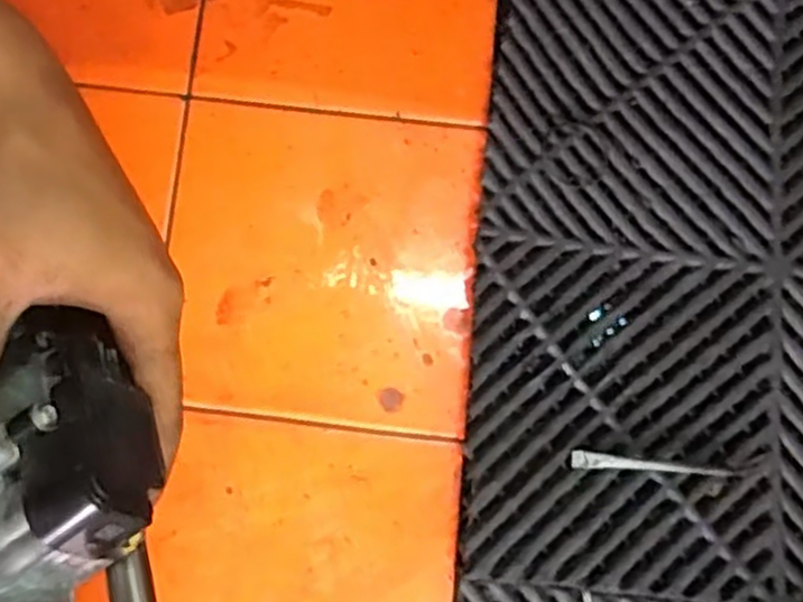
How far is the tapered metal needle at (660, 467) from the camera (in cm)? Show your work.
Opposite edges: (569, 461), (729, 470)
Physical size ≈ 9.6 cm
Size in the image = √((729 − 569)² + (470 − 461)²) = 160 px
Focal length ≈ 820 px
Distance from the camera = focal length × physical size ÷ size in the image = 820 × 9.6 ÷ 160 = 49.2 cm
